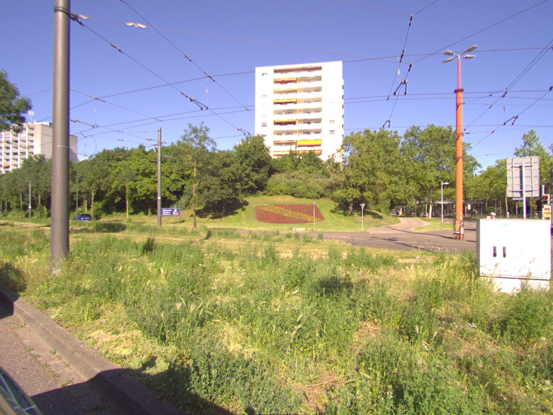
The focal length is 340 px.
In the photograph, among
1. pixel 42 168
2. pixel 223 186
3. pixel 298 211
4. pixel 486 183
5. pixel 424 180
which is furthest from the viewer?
pixel 486 183

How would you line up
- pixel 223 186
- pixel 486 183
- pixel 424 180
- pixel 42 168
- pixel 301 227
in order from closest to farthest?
pixel 301 227
pixel 223 186
pixel 42 168
pixel 424 180
pixel 486 183

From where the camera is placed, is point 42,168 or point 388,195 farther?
point 42,168

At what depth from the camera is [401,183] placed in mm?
68793

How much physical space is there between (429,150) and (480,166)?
11007mm

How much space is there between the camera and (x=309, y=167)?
60.1 meters

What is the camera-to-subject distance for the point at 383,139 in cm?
7345

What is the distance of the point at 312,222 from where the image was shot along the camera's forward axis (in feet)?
143

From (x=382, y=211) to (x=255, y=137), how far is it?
24.6 metres

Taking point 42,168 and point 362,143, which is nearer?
point 362,143

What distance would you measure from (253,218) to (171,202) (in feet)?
56.3

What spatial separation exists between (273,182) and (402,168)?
28.8m

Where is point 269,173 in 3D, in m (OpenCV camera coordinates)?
(-1.29, -6.07, 62.64)

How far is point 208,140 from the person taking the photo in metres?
24.3

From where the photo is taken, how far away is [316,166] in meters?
64.1

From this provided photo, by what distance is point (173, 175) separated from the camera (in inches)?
2172

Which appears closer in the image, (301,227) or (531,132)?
(301,227)

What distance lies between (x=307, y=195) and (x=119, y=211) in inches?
1454

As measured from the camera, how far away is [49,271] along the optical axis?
22.0 ft

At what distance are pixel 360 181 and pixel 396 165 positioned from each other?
28575 millimetres

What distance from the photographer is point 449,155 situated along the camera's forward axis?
2699 inches

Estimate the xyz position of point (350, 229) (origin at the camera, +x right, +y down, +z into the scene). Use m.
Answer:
(8.51, 2.46, 39.49)

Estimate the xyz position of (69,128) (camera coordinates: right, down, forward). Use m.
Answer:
(-4.35, -1.62, 7.24)
